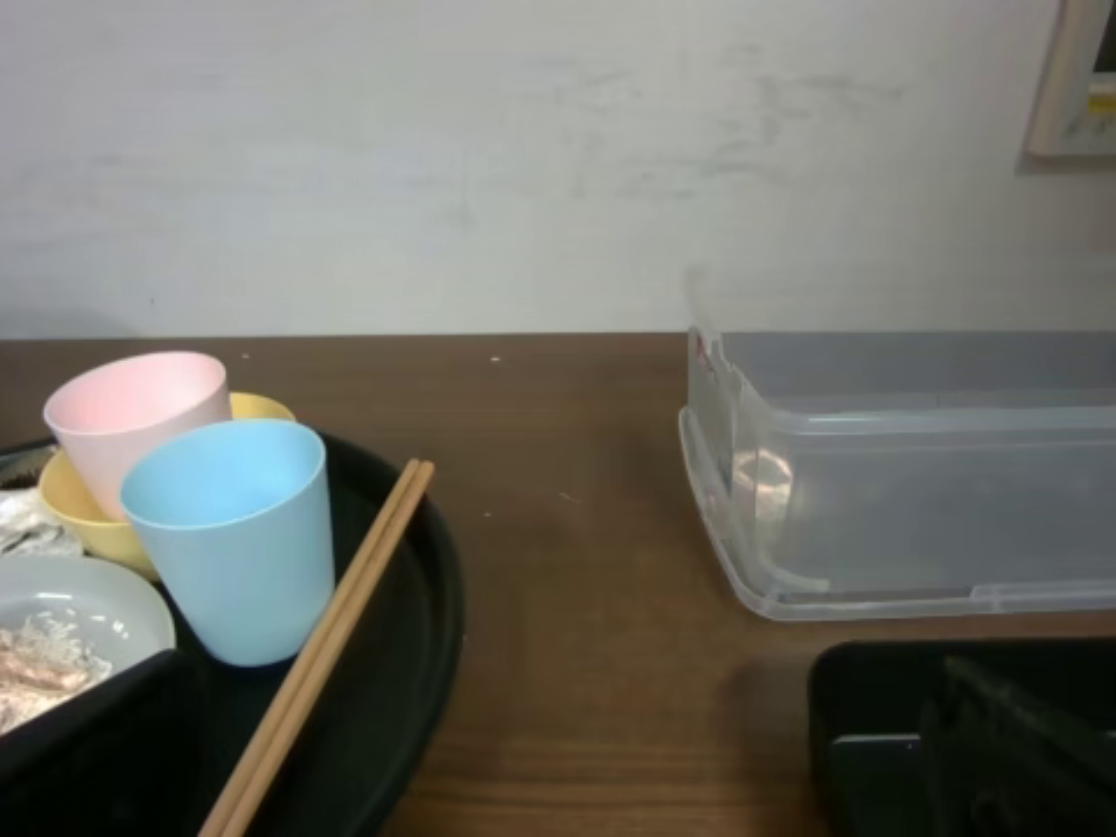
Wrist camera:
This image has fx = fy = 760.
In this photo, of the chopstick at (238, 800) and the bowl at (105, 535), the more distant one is the bowl.
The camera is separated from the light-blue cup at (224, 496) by 32.5 centimeters.
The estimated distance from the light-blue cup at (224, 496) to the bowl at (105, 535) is 6.5 centimeters.
